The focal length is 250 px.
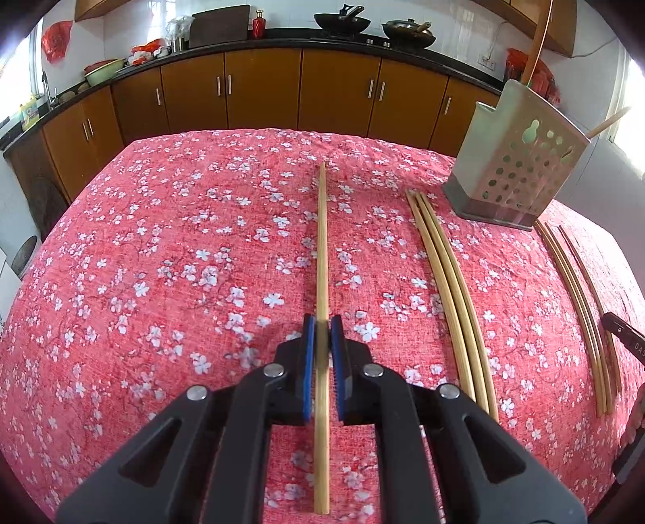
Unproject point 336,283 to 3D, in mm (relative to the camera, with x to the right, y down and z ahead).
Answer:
(9, 12, 149)

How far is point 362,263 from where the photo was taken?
6.35 inches

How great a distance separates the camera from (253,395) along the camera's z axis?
6.2 cm

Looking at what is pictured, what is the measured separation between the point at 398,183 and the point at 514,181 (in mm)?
120

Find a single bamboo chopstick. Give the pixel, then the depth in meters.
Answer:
(321, 242), 0.163 meters

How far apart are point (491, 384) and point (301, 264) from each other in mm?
141

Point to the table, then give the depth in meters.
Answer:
[161,262], 0.143 meters

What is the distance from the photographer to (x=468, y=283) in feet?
0.521

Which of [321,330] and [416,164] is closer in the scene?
[321,330]

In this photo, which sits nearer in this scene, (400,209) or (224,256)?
(224,256)

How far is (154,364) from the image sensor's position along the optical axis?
10.3cm

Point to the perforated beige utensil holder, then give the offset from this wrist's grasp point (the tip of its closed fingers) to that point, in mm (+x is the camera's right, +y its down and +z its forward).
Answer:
(520, 169), offset (181, -120, 29)

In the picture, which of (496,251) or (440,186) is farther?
(440,186)

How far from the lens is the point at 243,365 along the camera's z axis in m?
0.112

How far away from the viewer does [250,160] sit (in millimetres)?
230

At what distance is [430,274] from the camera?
0.528 ft

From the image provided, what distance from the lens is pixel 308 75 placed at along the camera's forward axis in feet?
3.062

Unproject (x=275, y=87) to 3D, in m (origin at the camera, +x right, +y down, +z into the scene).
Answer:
(-0.222, -0.857, 0.972)

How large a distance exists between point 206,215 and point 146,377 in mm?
126

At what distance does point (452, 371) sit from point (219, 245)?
16.7cm
